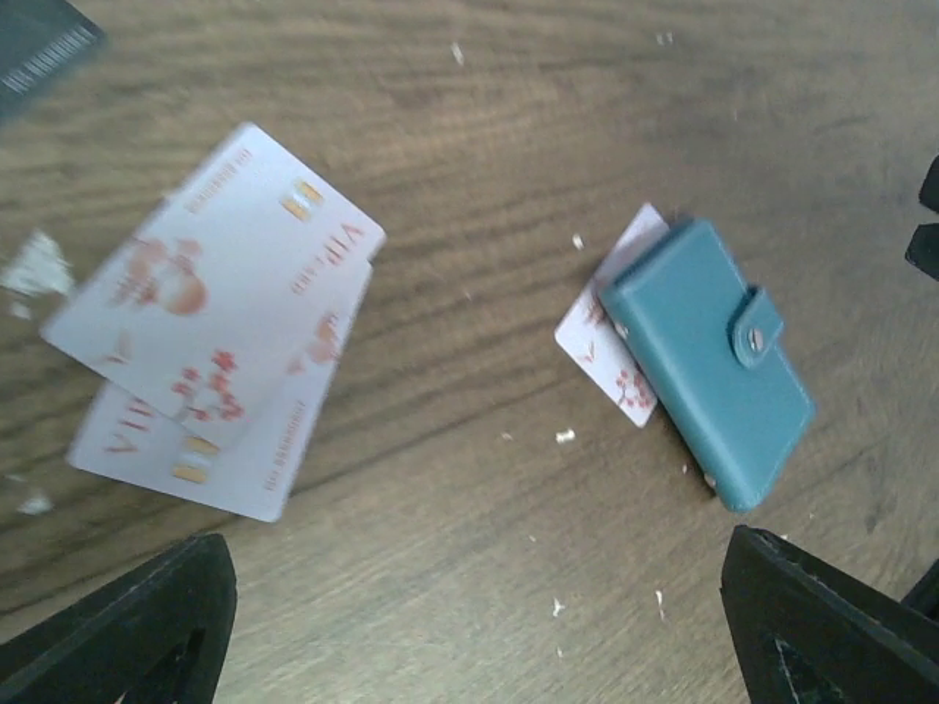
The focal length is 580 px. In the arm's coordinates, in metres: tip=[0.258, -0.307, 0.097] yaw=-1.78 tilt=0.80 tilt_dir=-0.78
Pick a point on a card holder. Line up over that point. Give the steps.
Card holder: pixel (702, 330)
Spot straight below the gripper: (338, 530)
Error right in the image ≈ 0.137 m
Error up in the image ≈ 0.071 m
Image right, in the arm's axes = (cos(yaw), sin(yaw)) = (cos(-1.78), sin(-1.78)) = (-0.208, -0.978)
Image up, in the arm's axes = (-sin(yaw), cos(yaw)) = (0.978, -0.208)
Move = error right × image right + error up × image up = 0.137 × (-0.208, -0.978) + 0.071 × (0.978, -0.208) = (0.041, -0.149) m
Target = tip + move = (0.258, -0.307) + (0.041, -0.149) = (0.299, -0.456) m
Length of the move = √(0.041² + (-0.149)²) = 0.155 m
Lined up already (within 0.02 m)? 0.155 ≥ 0.02, so no
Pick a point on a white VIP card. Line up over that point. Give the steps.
White VIP card: pixel (194, 316)
Spot straight below the gripper: (338, 530)
Error right in the image ≈ -0.043 m
Error up in the image ≈ 0.060 m
Image right, in the arm's axes = (cos(yaw), sin(yaw)) = (cos(-1.78), sin(-1.78)) = (-0.208, -0.978)
Image up, in the arm's axes = (-sin(yaw), cos(yaw)) = (0.978, -0.208)
Move = error right × image right + error up × image up = -0.043 × (-0.208, -0.978) + 0.060 × (0.978, -0.208) = (0.068, 0.030) m
Target = tip + move = (0.258, -0.307) + (0.068, 0.030) = (0.326, -0.277) m
Length of the move = √(0.068² + 0.030²) = 0.074 m
Lined up already (within 0.02 m)? 0.074 ≥ 0.02, so no
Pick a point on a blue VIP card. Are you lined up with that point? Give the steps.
Blue VIP card: pixel (47, 35)
Spot straight below the gripper: (338, 530)
Error right in the image ≈ -0.087 m
Error up in the image ≈ 0.134 m
Image right, in the arm's axes = (cos(yaw), sin(yaw)) = (cos(-1.78), sin(-1.78)) = (-0.208, -0.978)
Image up, in the arm's axes = (-sin(yaw), cos(yaw)) = (0.978, -0.208)
Move = error right × image right + error up × image up = -0.087 × (-0.208, -0.978) + 0.134 × (0.978, -0.208) = (0.149, 0.057) m
Target = tip + move = (0.258, -0.307) + (0.149, 0.057) = (0.407, -0.250) m
Length of the move = √(0.149² + 0.057²) = 0.160 m
Lined up (within 0.02 m)? 0.160 ≥ 0.02, so no
